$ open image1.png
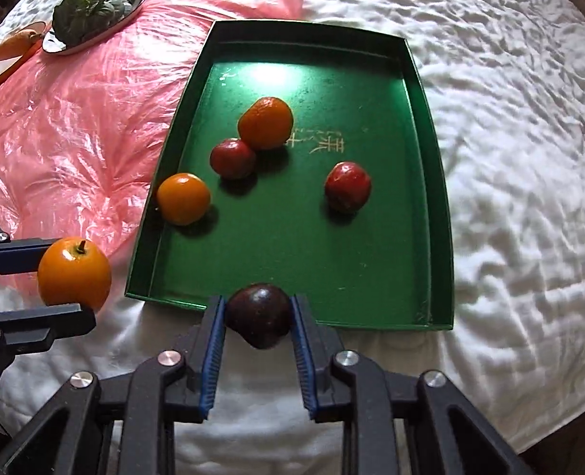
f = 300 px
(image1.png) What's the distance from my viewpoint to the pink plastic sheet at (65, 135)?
21.7 cm
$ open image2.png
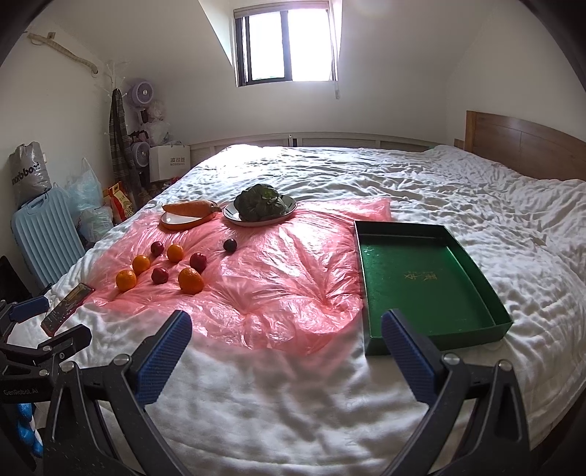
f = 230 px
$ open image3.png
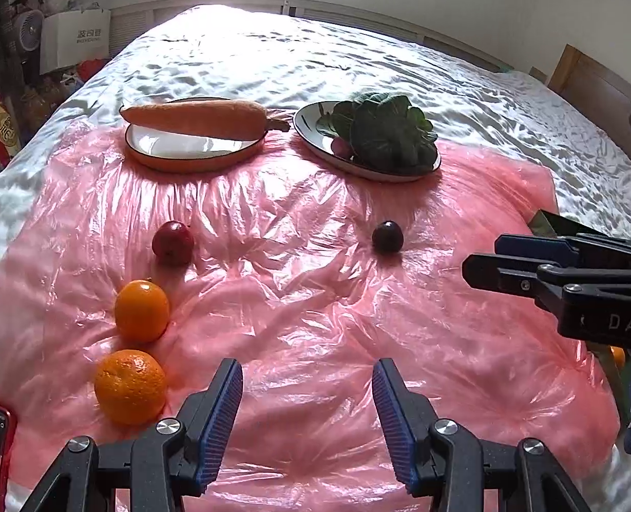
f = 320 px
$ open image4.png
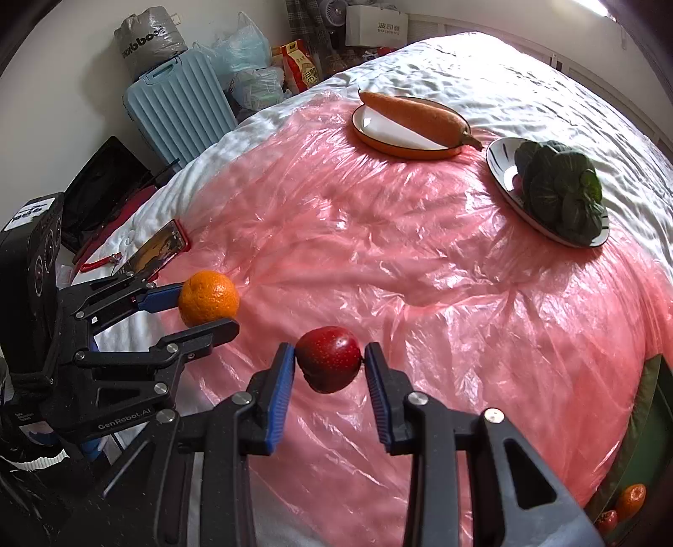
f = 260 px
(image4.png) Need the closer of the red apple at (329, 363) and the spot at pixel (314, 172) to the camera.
The red apple at (329, 363)
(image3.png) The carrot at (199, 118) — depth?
30.9 cm
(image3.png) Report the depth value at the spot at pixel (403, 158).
32.4 cm
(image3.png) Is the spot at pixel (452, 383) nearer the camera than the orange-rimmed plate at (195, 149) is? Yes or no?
Yes
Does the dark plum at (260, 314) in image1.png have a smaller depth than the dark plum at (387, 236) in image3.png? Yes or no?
Yes
